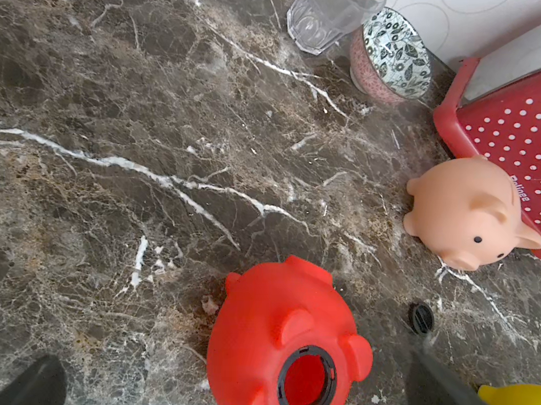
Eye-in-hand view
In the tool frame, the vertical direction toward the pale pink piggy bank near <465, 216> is down.
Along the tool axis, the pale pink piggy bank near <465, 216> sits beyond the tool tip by 242 millimeters.
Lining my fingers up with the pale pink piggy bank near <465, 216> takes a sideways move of 242 millimeters to the right.
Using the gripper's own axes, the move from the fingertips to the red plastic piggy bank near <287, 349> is 34 millimeters to the right, 97 millimeters down and 85 millimeters forward.
